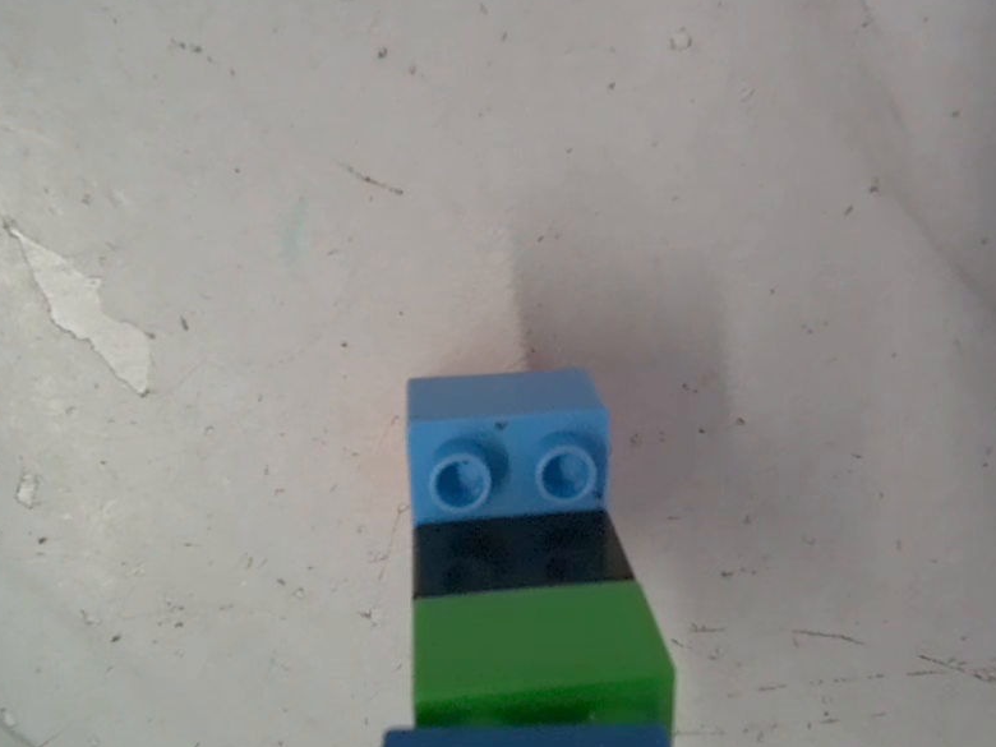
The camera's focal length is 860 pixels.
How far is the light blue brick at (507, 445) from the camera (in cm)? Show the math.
True size ≈ 3.1 cm
Edges: (409, 452), (608, 439)
Apparent size = √((608 − 409)² + (452 − 439)²) = 199 px
Depth = focal length × true size ÷ apparent size = 860 × 3.1 ÷ 199 = 13.4 cm
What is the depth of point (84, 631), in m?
0.199
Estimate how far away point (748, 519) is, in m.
0.209
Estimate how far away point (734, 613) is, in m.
0.218
